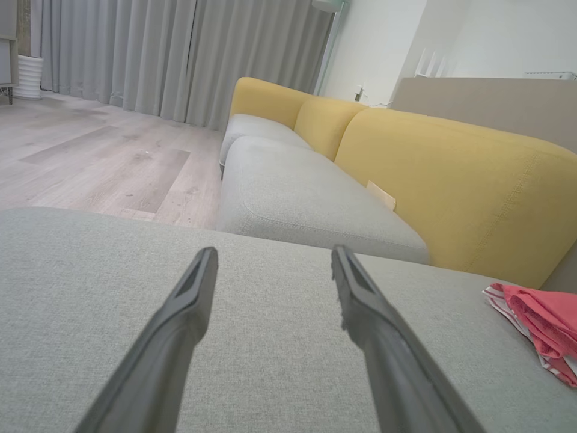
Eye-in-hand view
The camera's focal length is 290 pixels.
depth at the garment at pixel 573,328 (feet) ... 1.2
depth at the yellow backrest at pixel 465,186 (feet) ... 2.7
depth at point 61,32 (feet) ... 9.7
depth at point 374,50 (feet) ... 7.5
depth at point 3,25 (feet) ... 7.7
